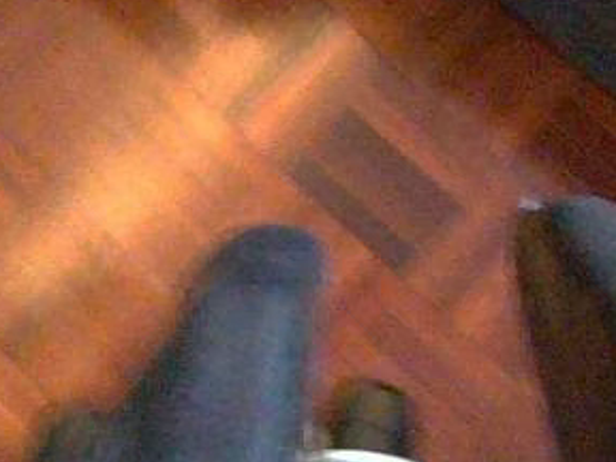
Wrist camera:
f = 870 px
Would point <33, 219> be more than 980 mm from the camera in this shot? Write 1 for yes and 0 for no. 0
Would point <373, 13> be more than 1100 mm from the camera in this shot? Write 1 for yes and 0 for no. 0
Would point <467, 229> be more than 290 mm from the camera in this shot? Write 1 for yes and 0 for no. 1
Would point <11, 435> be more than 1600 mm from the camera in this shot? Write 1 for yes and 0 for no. 0
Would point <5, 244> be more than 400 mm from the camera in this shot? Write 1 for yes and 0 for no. 1
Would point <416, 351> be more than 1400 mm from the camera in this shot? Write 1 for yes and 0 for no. 0
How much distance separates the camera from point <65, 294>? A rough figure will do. ~675 mm
